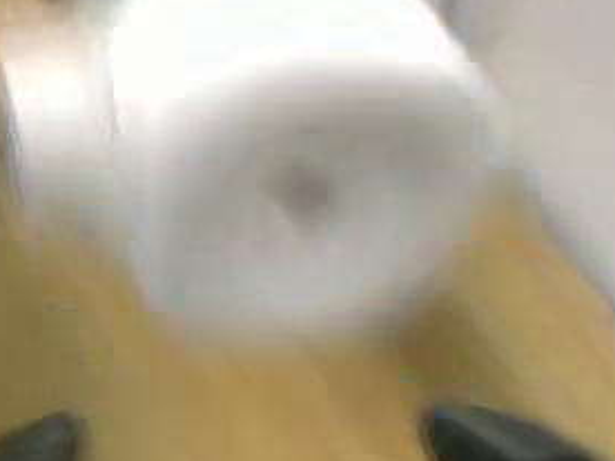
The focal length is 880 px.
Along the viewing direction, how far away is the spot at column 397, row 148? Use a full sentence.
Seen from the camera, the spot at column 397, row 148 lies at a depth of 11.0 cm.
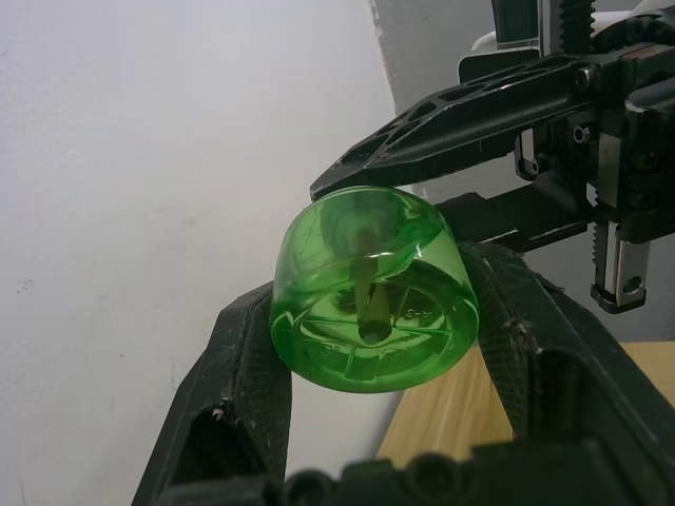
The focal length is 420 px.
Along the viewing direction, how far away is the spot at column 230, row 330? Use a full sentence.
Seen from the camera, the spot at column 230, row 330 lies at a depth of 7.9 cm.
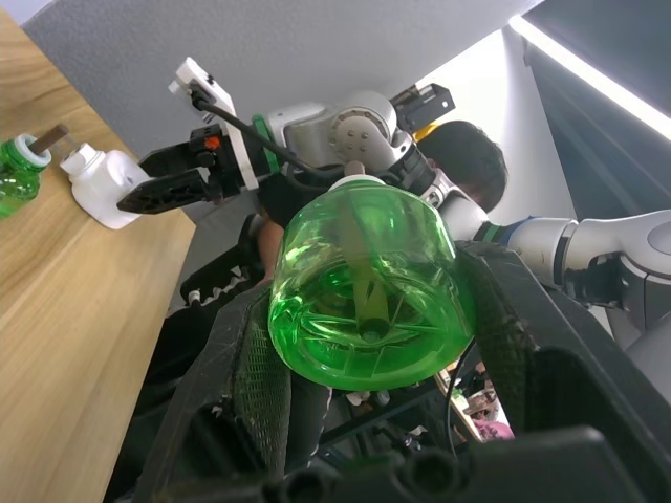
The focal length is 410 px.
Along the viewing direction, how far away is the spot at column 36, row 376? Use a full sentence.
Seen from the camera, the spot at column 36, row 376 lies at a depth of 22.3 cm.
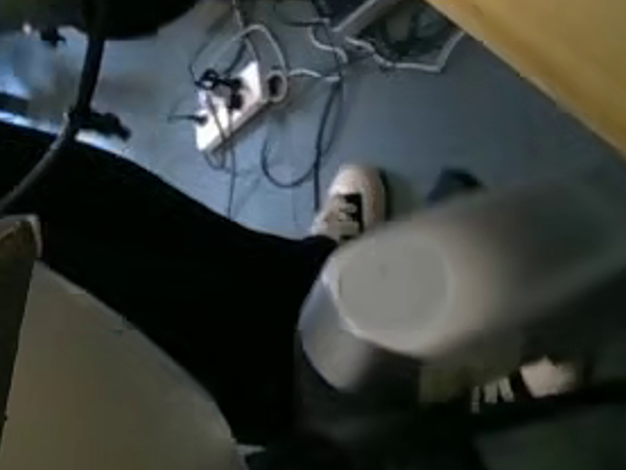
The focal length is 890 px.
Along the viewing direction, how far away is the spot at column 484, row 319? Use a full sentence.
Seen from the camera, the spot at column 484, row 319 lies at a depth of 45.7 cm.
